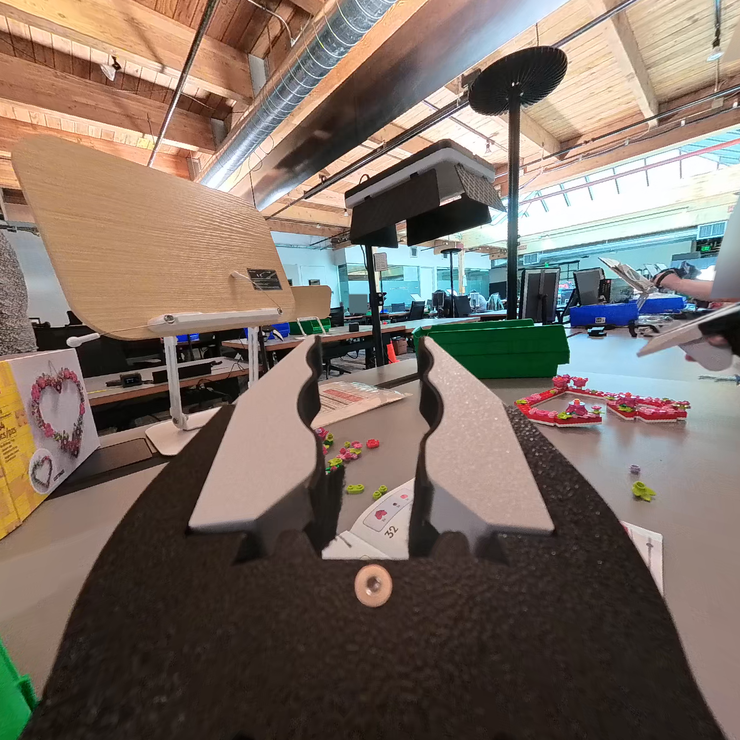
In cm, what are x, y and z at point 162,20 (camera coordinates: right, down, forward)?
(-170.5, -287.3, 255.0)

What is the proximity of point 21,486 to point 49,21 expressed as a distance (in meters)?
3.700

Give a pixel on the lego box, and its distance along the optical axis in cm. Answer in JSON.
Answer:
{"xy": [40, 432], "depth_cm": 31.3}

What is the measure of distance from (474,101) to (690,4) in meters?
3.503

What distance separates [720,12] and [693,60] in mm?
772

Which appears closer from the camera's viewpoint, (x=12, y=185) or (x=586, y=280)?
(x=586, y=280)

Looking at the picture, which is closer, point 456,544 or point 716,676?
point 456,544

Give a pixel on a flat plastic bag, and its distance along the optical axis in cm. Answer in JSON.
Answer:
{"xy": [360, 396], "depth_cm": 56.7}

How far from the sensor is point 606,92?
4019 mm

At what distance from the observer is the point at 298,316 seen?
6.735 feet

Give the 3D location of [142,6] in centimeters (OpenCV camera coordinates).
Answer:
(-180.2, -287.7, 245.8)

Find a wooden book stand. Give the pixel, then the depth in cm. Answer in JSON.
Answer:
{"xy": [152, 248], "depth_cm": 40.1}

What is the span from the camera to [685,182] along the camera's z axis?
16.295 feet

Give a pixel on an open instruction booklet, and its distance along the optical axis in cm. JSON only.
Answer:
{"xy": [384, 525], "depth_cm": 22.6}

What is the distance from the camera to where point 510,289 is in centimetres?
160.7

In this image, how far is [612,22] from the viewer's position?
2.683 meters

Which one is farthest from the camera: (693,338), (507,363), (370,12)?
(370,12)

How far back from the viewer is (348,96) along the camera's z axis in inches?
105.07

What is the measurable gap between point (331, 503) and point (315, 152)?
12.335ft

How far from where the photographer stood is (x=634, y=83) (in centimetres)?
346.6

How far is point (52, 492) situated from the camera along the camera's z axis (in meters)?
0.322
